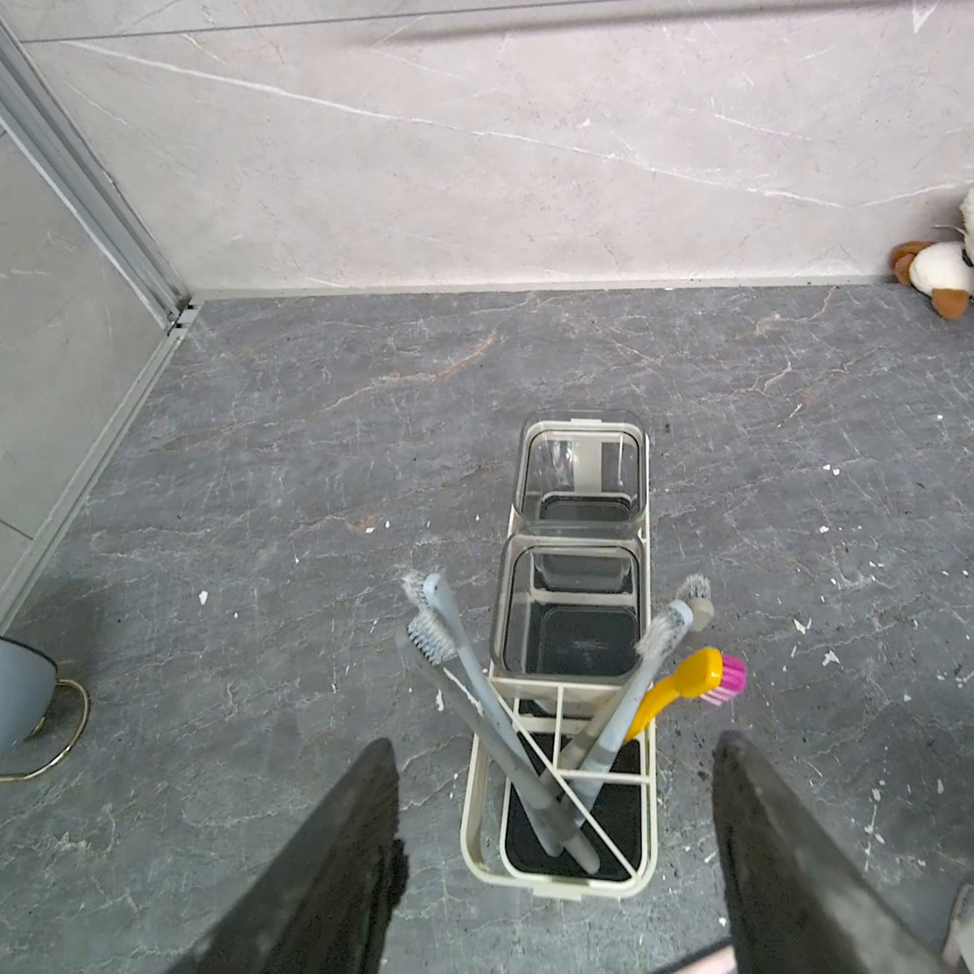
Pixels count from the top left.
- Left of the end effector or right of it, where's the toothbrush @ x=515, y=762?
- left
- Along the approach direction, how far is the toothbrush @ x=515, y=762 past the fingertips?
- 9.9 cm from the fingertips.
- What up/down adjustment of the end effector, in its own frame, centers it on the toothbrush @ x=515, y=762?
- The gripper should go 13.1 cm down.
